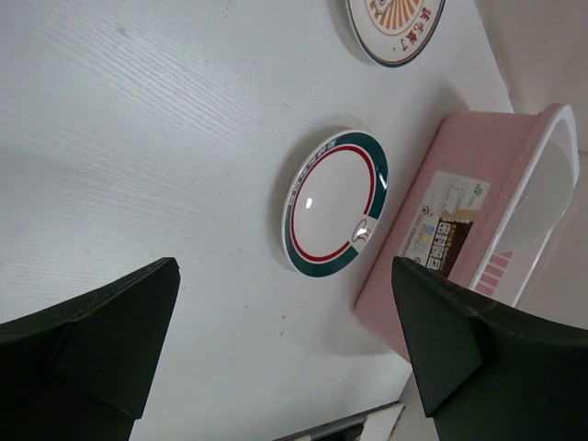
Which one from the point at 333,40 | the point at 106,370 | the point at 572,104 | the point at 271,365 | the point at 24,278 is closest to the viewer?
the point at 106,370

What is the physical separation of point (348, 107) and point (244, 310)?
0.819 feet

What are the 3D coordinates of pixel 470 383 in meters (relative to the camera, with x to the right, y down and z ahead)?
(0.041, 0.037, 0.084)

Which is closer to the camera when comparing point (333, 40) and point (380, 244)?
point (333, 40)

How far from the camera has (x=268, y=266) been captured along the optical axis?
39.6 centimetres

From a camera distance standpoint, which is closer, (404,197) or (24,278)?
(24,278)

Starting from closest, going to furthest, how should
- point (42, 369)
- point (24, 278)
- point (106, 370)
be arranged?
point (42, 369), point (106, 370), point (24, 278)

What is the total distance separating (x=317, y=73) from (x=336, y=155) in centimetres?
9.1

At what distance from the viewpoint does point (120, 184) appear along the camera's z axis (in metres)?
0.259

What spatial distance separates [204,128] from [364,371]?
564 millimetres

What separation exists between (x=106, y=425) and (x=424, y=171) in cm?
51.3

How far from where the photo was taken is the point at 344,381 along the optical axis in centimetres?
63.4

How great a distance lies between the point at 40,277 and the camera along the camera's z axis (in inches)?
9.66

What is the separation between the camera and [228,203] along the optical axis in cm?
33.0

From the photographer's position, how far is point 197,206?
0.308m

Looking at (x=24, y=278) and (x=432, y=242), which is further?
(x=432, y=242)

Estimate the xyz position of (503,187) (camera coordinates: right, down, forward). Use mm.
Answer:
(252, -46, 433)

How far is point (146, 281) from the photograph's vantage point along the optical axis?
12.0cm

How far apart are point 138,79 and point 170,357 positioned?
252 millimetres

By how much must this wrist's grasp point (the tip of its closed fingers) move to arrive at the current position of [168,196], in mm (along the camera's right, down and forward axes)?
(-97, -40, 138)

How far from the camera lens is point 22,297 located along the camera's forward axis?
24.2 cm

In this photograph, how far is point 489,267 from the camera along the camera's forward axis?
2.249 feet

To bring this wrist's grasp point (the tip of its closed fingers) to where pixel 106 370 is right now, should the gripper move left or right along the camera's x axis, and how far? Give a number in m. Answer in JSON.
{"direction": "left", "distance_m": 0.045}

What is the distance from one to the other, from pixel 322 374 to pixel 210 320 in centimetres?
28.0

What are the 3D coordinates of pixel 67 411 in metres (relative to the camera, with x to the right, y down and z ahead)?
(-0.051, 0.041, 0.079)

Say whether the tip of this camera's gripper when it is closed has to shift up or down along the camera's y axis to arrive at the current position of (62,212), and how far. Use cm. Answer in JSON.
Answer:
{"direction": "up", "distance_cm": 2.5}

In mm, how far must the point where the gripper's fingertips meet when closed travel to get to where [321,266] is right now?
296
